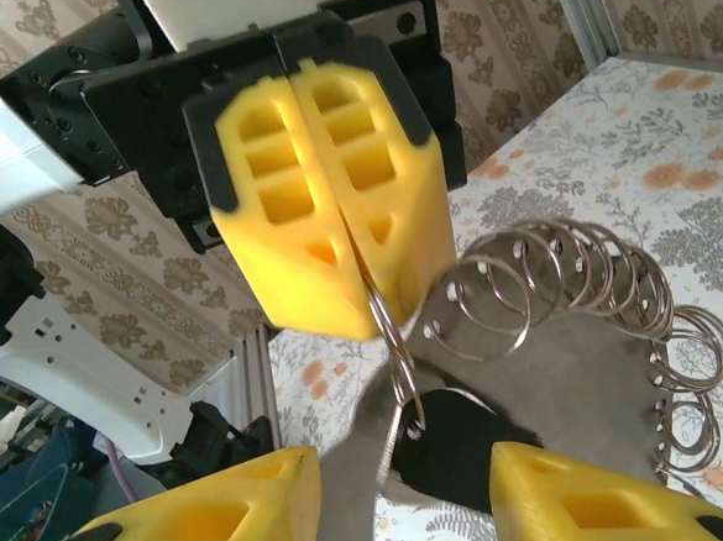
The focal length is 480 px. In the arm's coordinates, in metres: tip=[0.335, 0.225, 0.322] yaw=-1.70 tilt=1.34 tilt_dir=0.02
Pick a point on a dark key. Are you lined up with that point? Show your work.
Dark key: pixel (454, 479)
Where the gripper would land if lowered vertically: (405, 466)
Gap right in the picture ≈ 0.001 m
Gap up in the picture ≈ 0.004 m
Picture right, in the arm's axes = (cos(yaw), sin(yaw)) = (cos(-1.70), sin(-1.70)) = (-0.129, -0.992)
Picture up, in the arm's axes = (-sin(yaw), cos(yaw)) = (0.992, -0.129)
Move = gap right * picture right + gap up * picture up = 0.001 * (-0.129, -0.992) + 0.004 * (0.992, -0.129) = (0.004, -0.002) m
Goal = tip + move = (0.335, 0.225) + (0.004, -0.002) = (0.339, 0.223) m
Distance to move = sqrt(0.004^2 + (-0.002)^2) = 0.004 m
Lined up (within 0.02 m)? 0.004 < 0.02, so yes
